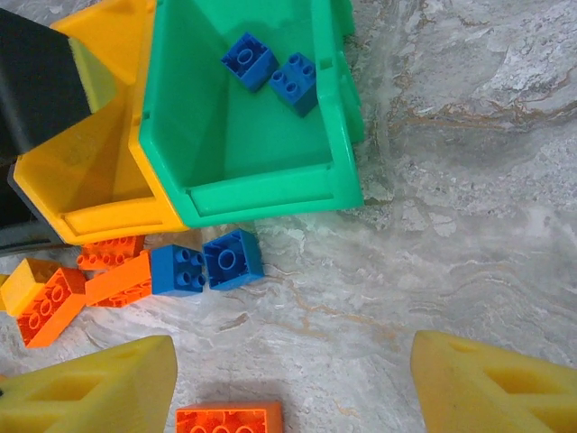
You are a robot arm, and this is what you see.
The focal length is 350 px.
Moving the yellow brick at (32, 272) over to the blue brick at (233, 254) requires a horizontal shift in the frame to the right.
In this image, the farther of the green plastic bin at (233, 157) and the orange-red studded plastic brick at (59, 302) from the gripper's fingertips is the orange-red studded plastic brick.
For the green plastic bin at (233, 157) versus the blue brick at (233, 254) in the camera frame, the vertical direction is up.
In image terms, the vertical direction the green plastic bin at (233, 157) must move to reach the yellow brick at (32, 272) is down.
